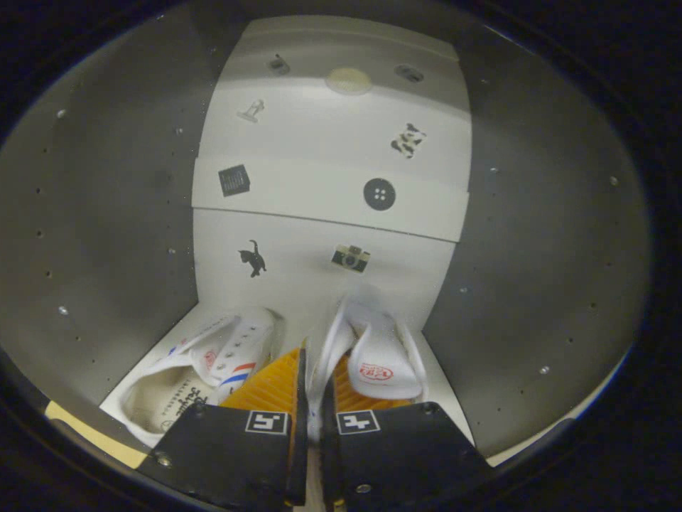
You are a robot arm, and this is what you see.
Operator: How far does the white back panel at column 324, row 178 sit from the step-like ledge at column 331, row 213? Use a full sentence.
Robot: The Euclidean distance from the step-like ledge at column 331, row 213 to the white back panel at column 324, row 178 measures 48 millimeters.
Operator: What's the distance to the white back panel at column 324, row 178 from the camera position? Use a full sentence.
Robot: From the lens, the white back panel at column 324, row 178 is about 251 millimeters away.
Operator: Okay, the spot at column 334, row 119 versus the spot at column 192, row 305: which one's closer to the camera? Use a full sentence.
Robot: Of the spot at column 334, row 119 and the spot at column 192, row 305, the one in front from the camera's view is the spot at column 334, row 119.
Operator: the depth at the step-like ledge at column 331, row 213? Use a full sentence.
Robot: In this image, the depth of the step-like ledge at column 331, row 213 is roughly 264 millimeters.
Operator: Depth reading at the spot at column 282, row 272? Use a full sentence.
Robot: In camera coordinates, the spot at column 282, row 272 has a depth of 282 millimeters.
